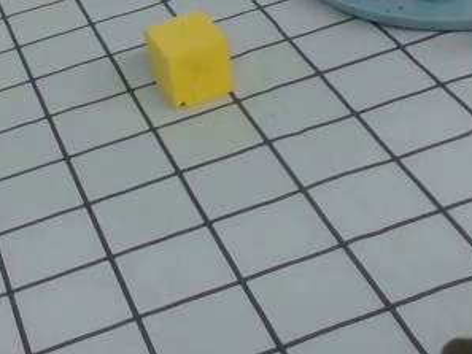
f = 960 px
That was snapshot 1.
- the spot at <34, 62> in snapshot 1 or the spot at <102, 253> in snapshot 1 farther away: spot at <34, 62> in snapshot 1
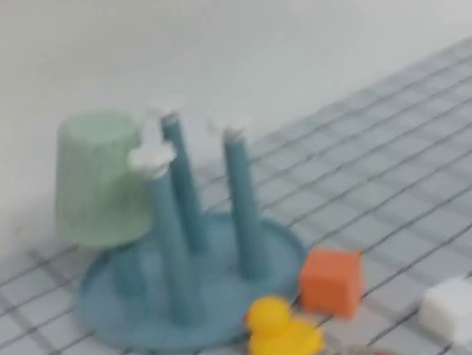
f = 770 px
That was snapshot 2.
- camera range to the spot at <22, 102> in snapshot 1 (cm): 55.6
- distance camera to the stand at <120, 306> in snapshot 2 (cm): 61.4
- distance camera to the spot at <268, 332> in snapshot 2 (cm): 51.7
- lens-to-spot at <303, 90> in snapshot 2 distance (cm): 92.2
